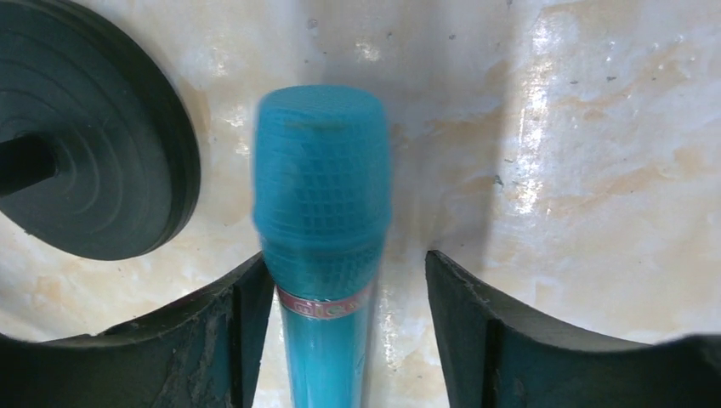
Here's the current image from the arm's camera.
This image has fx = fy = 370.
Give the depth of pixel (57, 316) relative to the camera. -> Measured from the camera, pixel (57, 316) is 22.4 cm away.
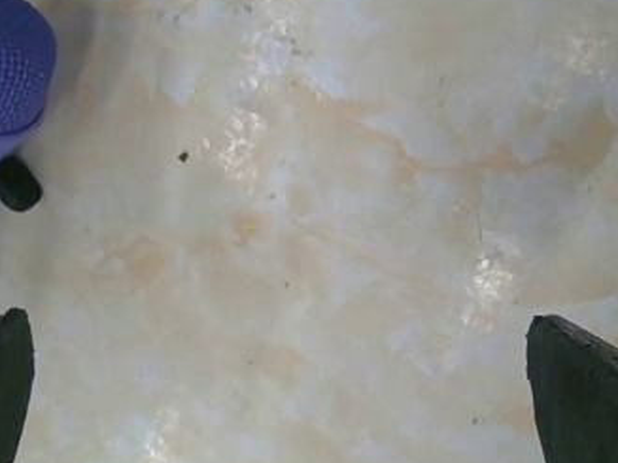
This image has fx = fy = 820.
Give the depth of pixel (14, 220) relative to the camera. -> Measured from the camera, pixel (14, 220) is 32.9 cm away.
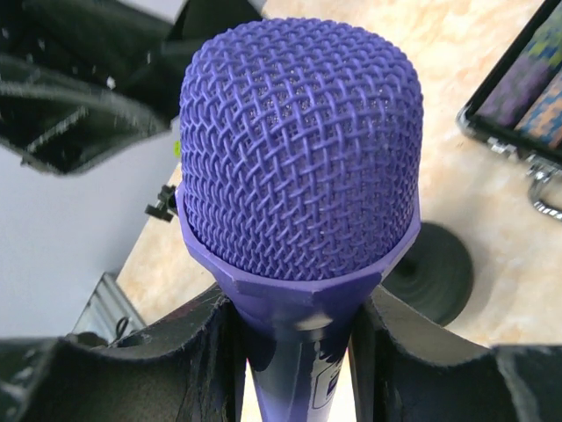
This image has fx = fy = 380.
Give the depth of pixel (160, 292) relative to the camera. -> Measured from the camera, pixel (160, 292) is 68.4 cm away.
